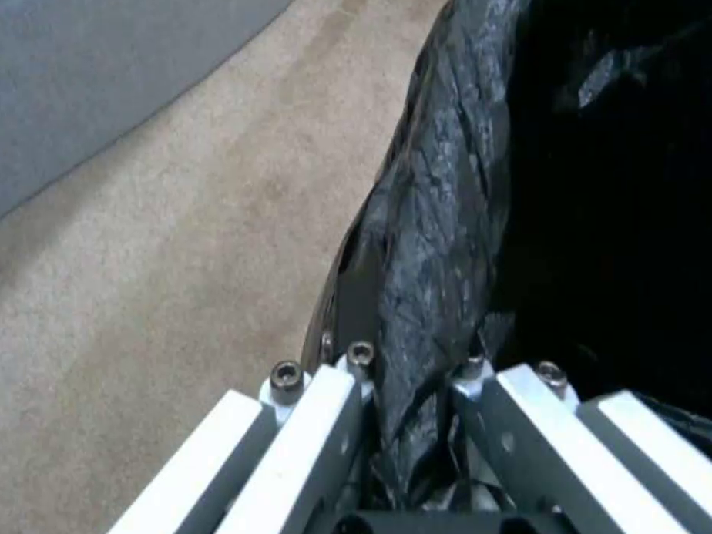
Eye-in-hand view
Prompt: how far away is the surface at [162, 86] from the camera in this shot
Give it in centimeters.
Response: 54.9

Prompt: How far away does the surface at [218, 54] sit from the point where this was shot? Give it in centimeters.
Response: 61.8

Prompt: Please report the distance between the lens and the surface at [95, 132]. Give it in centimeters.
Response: 49.4

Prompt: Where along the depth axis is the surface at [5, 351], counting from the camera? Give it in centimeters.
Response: 39.1

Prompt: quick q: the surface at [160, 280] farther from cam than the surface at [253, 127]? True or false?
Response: False.

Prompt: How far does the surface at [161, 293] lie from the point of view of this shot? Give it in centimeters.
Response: 44.9

